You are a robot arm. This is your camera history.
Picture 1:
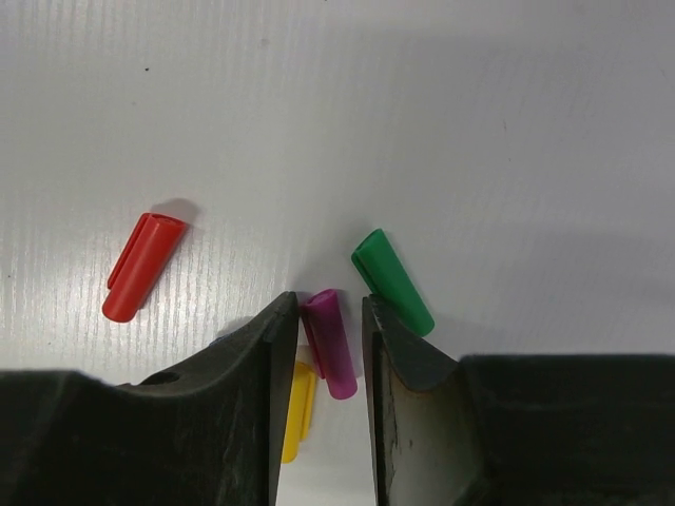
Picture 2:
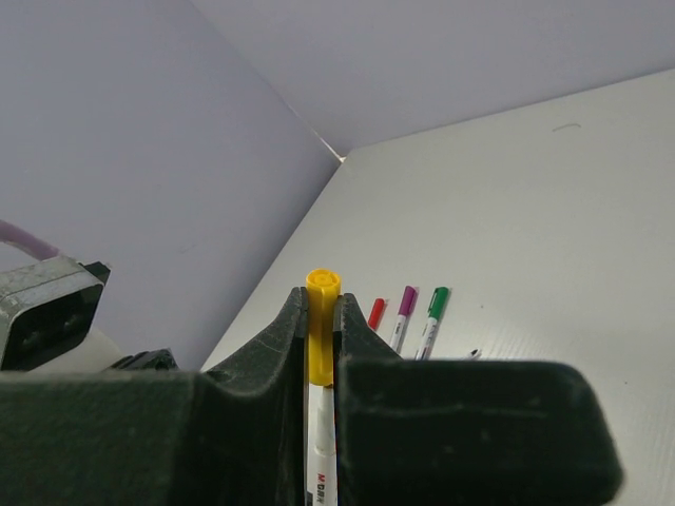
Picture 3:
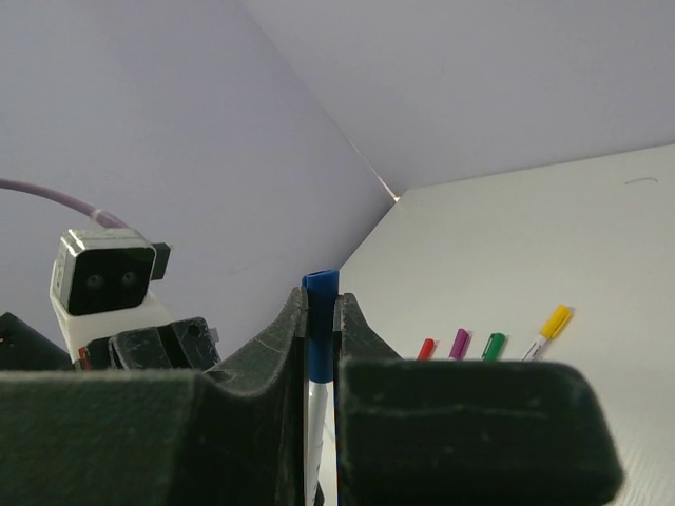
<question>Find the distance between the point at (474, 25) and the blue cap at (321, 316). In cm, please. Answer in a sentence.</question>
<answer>A string stretched from the point at (474, 25) to the blue cap at (321, 316) would measure 54.6 centimeters.</answer>
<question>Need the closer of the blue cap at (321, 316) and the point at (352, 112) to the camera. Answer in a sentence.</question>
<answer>Checking the blue cap at (321, 316) against the point at (352, 112), the one with less depth is the blue cap at (321, 316).</answer>
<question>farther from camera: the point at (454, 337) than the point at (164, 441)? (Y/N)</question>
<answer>Y</answer>
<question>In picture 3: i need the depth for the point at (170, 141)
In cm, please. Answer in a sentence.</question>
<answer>The estimated depth of the point at (170, 141) from the camera is 73.5 centimeters.</answer>
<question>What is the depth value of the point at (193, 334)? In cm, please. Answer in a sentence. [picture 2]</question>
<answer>The point at (193, 334) lies at roughly 79.3 centimeters from the camera.</answer>
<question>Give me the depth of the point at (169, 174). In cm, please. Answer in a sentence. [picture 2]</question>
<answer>The point at (169, 174) has a depth from the camera of 75.7 centimeters.</answer>
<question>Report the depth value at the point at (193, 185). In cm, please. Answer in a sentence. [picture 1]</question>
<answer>The point at (193, 185) has a depth from the camera of 13.7 centimeters.</answer>
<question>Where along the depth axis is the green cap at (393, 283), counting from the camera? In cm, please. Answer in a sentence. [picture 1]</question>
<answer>The distance between the lens and the green cap at (393, 283) is 14.2 centimeters.</answer>
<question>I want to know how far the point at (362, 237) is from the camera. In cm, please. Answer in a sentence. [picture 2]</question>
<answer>The point at (362, 237) is at a depth of 67.2 centimeters.</answer>
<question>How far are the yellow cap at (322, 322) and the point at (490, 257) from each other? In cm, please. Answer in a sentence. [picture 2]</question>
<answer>The vector from the yellow cap at (322, 322) to the point at (490, 257) has a length of 37.1 centimeters.</answer>
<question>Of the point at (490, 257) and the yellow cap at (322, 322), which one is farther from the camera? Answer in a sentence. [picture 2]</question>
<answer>For the yellow cap at (322, 322) versus the point at (490, 257), the deeper object is the point at (490, 257).</answer>
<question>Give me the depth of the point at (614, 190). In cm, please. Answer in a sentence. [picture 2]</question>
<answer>Looking through the camera, the point at (614, 190) is about 41.6 centimeters away.</answer>
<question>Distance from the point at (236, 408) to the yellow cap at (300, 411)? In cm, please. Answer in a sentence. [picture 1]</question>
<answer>Taking depth into account, the yellow cap at (300, 411) and the point at (236, 408) are 9.5 centimeters apart.</answer>
